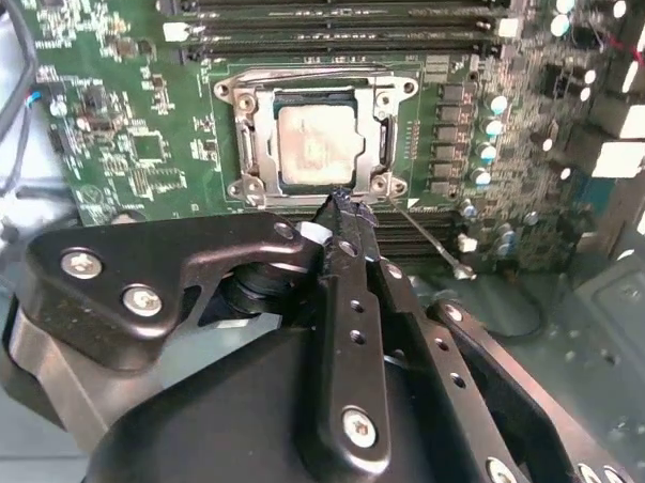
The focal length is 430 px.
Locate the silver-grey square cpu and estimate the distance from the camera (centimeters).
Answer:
(315, 149), 22.3 centimeters

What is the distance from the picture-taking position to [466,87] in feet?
0.705

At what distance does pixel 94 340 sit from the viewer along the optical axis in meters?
0.065

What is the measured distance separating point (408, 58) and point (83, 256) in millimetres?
184

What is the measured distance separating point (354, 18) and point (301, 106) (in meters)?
0.047

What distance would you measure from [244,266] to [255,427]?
0.049 metres

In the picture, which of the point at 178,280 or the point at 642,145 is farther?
the point at 642,145

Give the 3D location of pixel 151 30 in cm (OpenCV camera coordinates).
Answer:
(-8.1, -10.1, 19.9)

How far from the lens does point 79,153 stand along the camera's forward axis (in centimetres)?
23.1

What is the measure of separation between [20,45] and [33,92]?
2.3cm

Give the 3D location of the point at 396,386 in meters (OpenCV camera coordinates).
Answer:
(0.015, 0.029, 0.084)

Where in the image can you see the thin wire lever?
[434,245]

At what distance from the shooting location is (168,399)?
6.1cm

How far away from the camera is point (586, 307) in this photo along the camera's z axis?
0.713ft

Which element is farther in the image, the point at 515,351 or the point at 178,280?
the point at 515,351

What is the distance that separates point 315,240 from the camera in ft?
0.404

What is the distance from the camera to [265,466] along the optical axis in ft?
0.189

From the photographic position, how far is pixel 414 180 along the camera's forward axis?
0.242 m

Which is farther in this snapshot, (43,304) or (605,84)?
(605,84)
